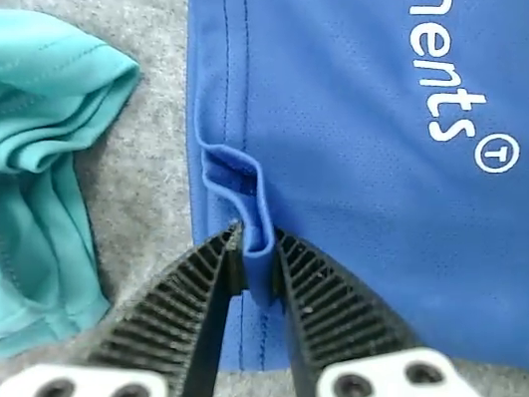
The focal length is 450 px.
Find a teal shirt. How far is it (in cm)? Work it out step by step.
Position in the image: (30, 175)
Opposite edges: (55, 18), (55, 339)
Size in the image = 339 - 18 = 321 px
Physical size ~ 10.3 cm
Distance from the camera = focal length * physical size / size in the image = 450 * 10.3 / 321 = 14.4 cm
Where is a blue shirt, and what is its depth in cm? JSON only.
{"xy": [390, 124], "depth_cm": 14.5}
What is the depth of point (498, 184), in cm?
14.4
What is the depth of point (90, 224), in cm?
15.9
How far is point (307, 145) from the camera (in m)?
0.146
